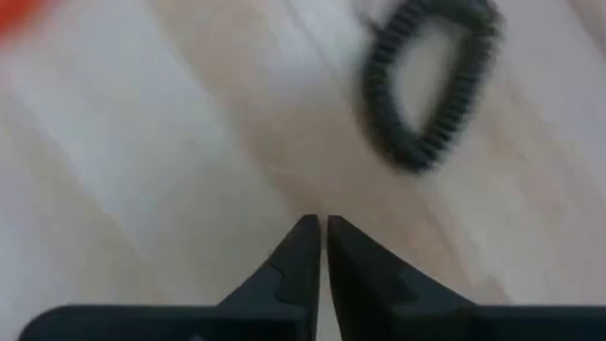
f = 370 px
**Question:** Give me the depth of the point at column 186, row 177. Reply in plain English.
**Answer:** 10.5cm.

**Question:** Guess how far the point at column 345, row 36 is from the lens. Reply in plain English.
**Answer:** The depth is 10.9cm.

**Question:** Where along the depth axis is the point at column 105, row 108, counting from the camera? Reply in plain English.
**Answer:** Estimated at 10.2cm.

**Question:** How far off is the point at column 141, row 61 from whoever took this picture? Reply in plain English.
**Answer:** The depth is 10.2cm.

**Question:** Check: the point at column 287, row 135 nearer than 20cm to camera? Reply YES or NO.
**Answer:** YES

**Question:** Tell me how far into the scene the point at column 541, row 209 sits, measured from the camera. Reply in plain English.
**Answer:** Close to 11.8cm.

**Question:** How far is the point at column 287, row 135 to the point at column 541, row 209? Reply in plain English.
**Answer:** Straight line: 8.2cm.

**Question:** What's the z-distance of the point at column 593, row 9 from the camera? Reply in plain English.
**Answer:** The point at column 593, row 9 sits about 11.7cm away.

